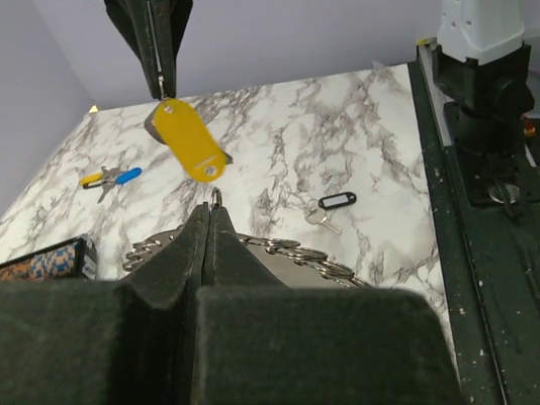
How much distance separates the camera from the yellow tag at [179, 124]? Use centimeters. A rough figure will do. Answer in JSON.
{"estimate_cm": 20}
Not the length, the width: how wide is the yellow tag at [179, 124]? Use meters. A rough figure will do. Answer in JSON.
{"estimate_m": 0.02}
